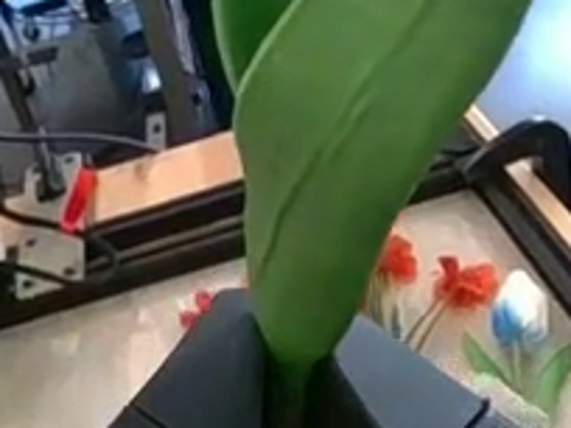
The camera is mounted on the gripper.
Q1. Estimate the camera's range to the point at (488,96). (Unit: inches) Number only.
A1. 94.4

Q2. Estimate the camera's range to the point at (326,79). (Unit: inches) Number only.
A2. 3.2

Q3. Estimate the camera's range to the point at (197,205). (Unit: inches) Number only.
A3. 26.7

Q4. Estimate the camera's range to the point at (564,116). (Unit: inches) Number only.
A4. 87.8

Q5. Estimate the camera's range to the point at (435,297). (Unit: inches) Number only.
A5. 22.0

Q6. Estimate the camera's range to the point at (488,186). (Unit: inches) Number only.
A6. 24.9

